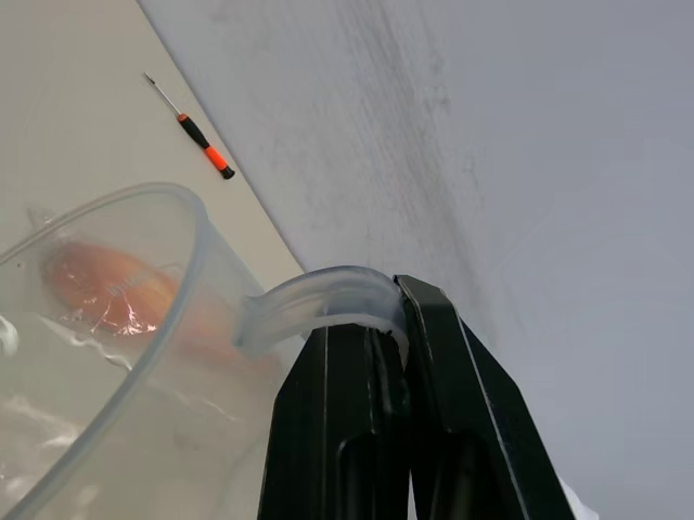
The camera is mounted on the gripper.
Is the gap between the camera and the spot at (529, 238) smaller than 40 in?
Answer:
Yes
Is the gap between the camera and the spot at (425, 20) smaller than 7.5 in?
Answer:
No
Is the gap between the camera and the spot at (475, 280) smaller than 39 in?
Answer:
Yes
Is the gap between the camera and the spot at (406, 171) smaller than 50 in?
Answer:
Yes
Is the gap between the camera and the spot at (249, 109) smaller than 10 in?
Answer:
No
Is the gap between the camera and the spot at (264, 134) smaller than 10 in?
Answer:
No
